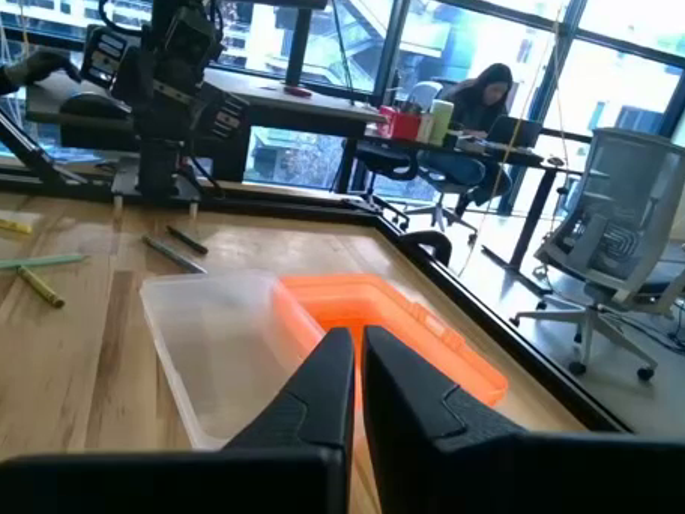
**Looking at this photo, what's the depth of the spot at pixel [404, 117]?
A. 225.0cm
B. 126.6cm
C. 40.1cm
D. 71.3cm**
A.

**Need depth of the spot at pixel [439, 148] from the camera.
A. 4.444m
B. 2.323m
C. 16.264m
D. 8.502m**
B.

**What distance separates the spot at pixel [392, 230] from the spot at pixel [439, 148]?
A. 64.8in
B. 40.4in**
A.

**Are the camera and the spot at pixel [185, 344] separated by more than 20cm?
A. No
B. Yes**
B.

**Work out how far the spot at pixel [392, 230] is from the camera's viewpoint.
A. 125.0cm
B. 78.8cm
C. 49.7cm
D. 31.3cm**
B.

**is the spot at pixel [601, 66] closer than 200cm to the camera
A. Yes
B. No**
B.

